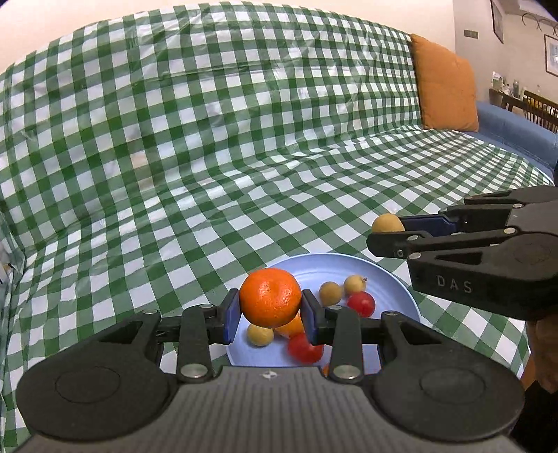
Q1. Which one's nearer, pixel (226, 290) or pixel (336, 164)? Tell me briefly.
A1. I'd say pixel (226, 290).

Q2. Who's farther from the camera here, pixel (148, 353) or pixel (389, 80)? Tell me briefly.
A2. Looks like pixel (389, 80).

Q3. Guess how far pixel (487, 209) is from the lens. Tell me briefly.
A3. Pixel (487, 209) sits about 131 millimetres away.

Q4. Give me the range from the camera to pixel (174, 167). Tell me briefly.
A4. Somewhere near 519 millimetres.

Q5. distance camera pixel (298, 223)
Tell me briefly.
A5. 412 millimetres from the camera.

